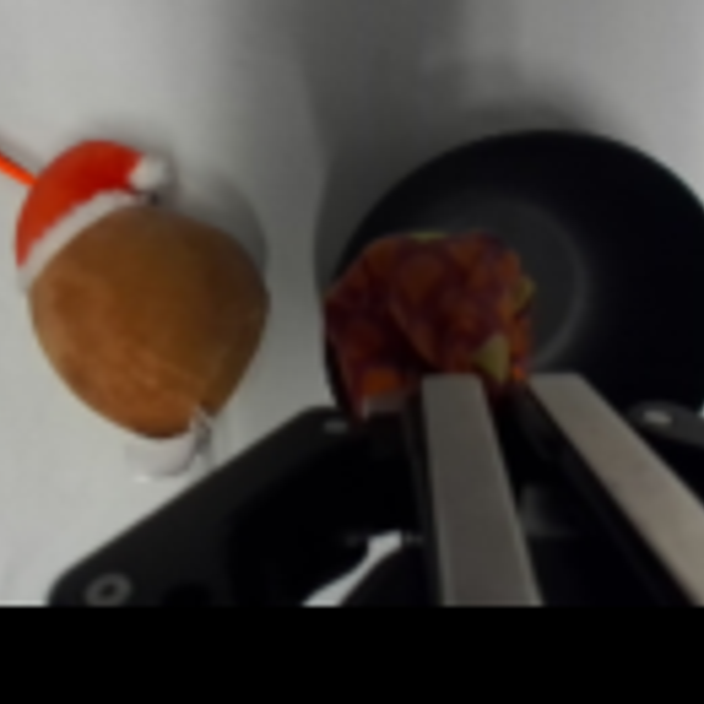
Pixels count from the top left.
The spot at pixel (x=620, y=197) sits 29.1 centimetres from the camera.
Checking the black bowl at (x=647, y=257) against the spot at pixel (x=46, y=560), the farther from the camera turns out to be the spot at pixel (x=46, y=560).
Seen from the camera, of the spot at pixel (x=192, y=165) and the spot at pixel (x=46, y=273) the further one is the spot at pixel (x=192, y=165).
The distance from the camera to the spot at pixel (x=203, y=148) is 30.0 centimetres.
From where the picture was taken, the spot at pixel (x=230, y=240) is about 28.1 centimetres away.
